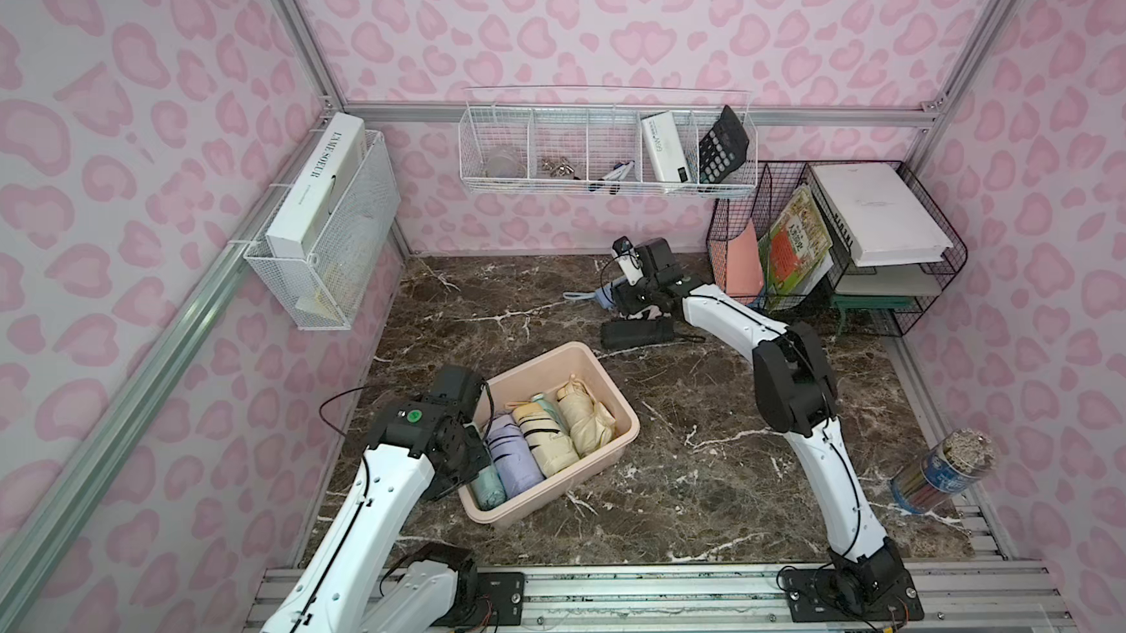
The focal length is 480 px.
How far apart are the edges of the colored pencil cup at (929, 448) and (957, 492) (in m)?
0.073
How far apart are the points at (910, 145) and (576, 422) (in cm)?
91.5
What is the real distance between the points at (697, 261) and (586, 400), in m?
0.485
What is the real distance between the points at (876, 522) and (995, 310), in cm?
49.2
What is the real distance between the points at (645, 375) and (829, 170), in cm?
60.4
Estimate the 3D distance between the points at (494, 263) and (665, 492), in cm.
68.0
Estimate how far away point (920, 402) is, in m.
0.992
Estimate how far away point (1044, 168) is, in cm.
77.7
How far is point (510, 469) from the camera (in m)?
0.781
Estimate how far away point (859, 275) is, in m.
0.912
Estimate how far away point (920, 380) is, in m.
1.042
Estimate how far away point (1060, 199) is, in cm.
75.2
